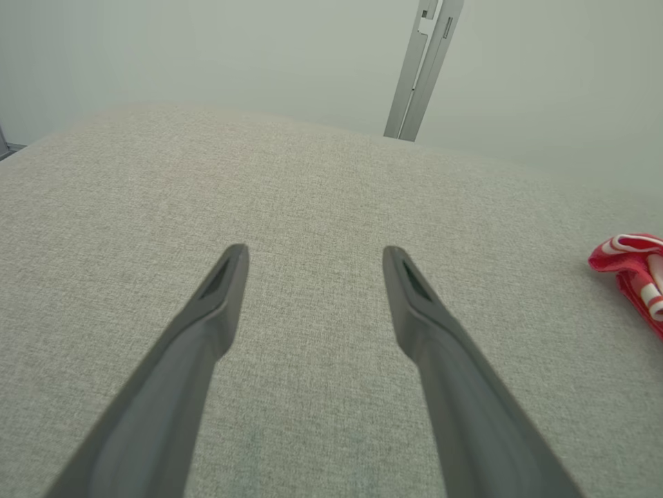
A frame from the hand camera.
Distance between the point at [469, 304] and the point at [326, 299] please
(A) 9.8 centimeters
(B) 4.6 centimeters
A
How far from the camera would you say the point at [161, 402] is?
(A) 6.3 centimeters
(B) 17.0 centimeters
(C) 10.3 centimeters
(D) 28.1 centimeters
A
If you measured from the camera, how much farther would the point at [522, 214] be than the point at [326, 299]?
(A) 11.7 centimeters
(B) 32.8 centimeters
(C) 23.3 centimeters
(D) 16.5 centimeters
A
Would you say the point at [149, 120] is behind the point at [264, 69], depth-wise, from the camera's view?
(A) Yes
(B) No
B
Identify whichever of the point at [199, 310] and the point at [469, 304] lies farther from the camera.
(A) the point at [199, 310]
(B) the point at [469, 304]
B
I want to know how far the point at [149, 120] is from the point at [161, 402].
(A) 76.7 centimeters
(B) 40.7 centimeters
B
how far is the point at [199, 310] from the point at [522, 214] in real life
(A) 33.6 centimeters
(B) 50.7 centimeters
A
